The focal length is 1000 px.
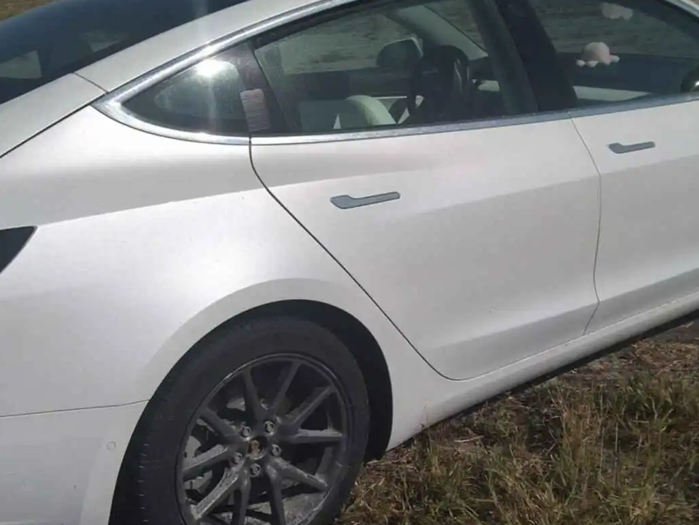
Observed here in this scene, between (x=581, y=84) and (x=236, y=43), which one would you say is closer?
(x=236, y=43)

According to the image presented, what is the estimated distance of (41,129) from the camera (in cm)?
232

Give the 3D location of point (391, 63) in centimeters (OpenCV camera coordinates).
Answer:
(14, -68, 343)

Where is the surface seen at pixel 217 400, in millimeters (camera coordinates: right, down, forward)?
(-334, 349, 2490)

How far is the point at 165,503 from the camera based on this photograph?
7.87ft

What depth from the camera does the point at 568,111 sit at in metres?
3.26

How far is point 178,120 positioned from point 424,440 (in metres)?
1.48

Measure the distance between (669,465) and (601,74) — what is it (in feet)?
4.98

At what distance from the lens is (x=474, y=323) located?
2993 millimetres

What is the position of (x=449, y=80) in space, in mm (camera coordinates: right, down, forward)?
(317, -582, 3221)

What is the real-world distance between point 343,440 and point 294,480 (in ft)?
0.58

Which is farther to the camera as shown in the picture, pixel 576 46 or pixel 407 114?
pixel 576 46

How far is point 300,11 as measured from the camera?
2.77 m

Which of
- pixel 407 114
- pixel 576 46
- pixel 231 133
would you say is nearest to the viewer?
pixel 231 133

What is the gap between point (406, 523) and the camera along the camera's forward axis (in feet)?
9.31

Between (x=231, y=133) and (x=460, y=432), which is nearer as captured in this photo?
(x=231, y=133)

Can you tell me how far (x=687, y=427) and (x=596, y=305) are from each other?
0.50m

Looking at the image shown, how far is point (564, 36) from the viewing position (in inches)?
136

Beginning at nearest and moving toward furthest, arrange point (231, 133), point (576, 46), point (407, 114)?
point (231, 133), point (407, 114), point (576, 46)

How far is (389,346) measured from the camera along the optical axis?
278 centimetres

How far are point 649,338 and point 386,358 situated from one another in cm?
183

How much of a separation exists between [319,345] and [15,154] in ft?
2.94

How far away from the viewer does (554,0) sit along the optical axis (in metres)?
3.41
